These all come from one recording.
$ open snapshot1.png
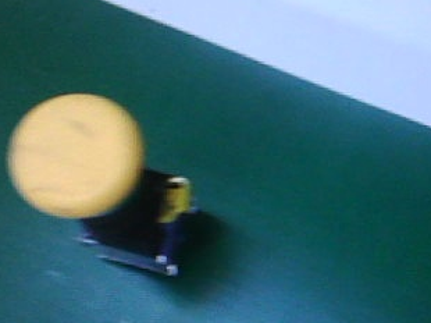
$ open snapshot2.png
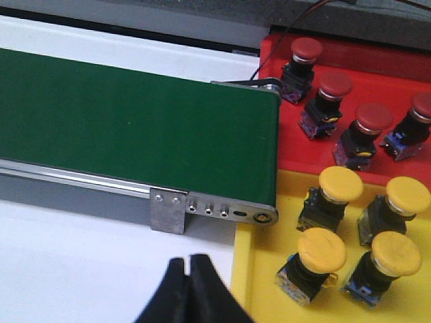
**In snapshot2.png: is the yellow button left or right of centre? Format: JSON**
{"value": "right"}

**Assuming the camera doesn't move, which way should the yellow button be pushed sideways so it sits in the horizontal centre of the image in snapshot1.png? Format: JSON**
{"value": "right"}

